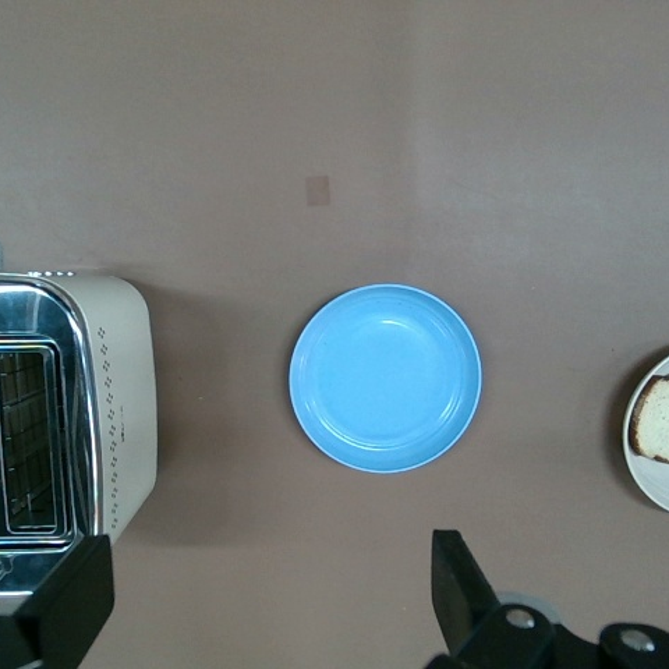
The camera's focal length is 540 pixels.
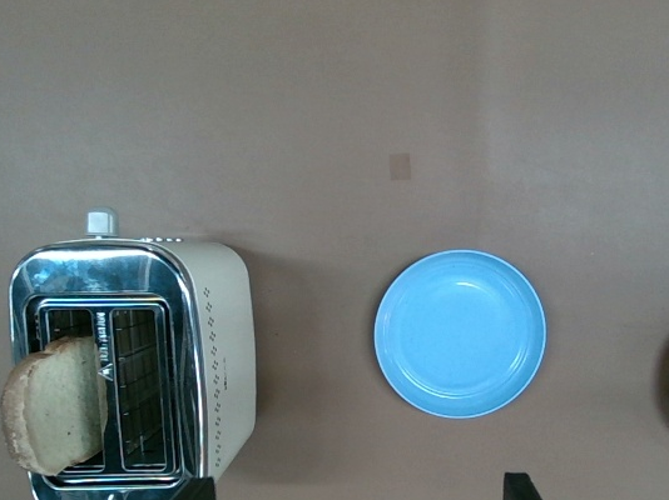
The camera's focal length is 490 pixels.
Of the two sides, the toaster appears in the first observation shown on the left.
